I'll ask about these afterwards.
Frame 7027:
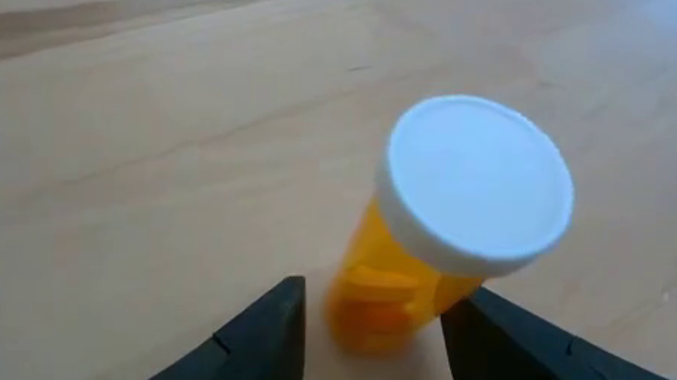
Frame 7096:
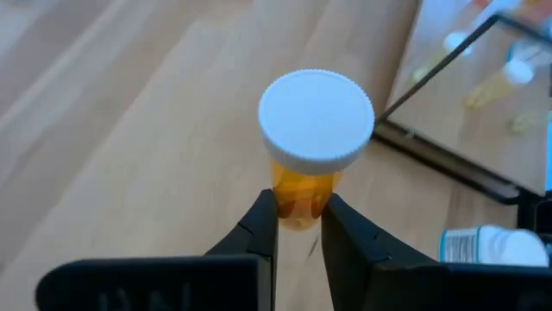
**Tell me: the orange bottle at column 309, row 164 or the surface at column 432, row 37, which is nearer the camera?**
the orange bottle at column 309, row 164

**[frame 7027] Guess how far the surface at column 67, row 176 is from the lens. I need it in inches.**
3.9 in

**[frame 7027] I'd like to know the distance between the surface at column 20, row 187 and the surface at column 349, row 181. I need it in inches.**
2.7 in

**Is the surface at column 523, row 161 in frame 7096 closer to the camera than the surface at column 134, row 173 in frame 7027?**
nope

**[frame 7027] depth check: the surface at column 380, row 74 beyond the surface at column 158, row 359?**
yep

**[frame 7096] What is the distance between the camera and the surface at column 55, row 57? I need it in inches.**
11.0 in

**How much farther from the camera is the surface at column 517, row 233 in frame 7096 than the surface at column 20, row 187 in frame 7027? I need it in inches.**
5.7 in

